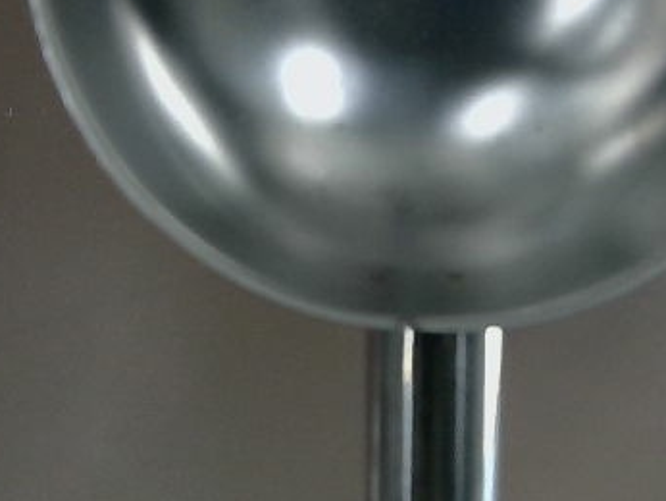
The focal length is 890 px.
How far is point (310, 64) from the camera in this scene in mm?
124

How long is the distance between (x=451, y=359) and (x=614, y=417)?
1.417 ft

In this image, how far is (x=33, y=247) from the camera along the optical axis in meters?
0.394

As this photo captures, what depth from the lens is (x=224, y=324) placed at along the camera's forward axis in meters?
0.430

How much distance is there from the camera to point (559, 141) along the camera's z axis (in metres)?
0.120

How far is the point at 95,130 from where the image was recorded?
113mm

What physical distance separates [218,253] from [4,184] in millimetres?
297

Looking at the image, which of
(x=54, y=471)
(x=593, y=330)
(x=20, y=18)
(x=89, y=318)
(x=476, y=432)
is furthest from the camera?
(x=593, y=330)

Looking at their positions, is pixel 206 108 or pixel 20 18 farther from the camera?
pixel 20 18

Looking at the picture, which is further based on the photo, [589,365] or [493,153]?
[589,365]

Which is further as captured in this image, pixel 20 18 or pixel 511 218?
pixel 20 18

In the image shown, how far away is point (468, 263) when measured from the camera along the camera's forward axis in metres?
0.115

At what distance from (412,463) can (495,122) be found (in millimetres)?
47

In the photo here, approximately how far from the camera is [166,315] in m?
0.422

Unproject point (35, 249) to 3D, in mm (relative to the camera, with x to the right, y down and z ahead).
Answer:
(-131, 0, 395)

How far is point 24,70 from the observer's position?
0.362 meters

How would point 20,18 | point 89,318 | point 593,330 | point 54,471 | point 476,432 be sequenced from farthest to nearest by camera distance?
point 593,330
point 54,471
point 89,318
point 20,18
point 476,432

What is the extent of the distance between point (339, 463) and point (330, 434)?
20 mm

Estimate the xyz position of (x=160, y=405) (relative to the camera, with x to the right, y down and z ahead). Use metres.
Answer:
(-0.085, 0.076, 0.441)

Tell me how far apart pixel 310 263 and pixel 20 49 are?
28.5 cm

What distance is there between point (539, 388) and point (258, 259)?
397mm

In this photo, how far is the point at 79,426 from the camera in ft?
1.432

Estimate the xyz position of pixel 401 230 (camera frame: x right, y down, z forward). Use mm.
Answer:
(9, -3, 118)
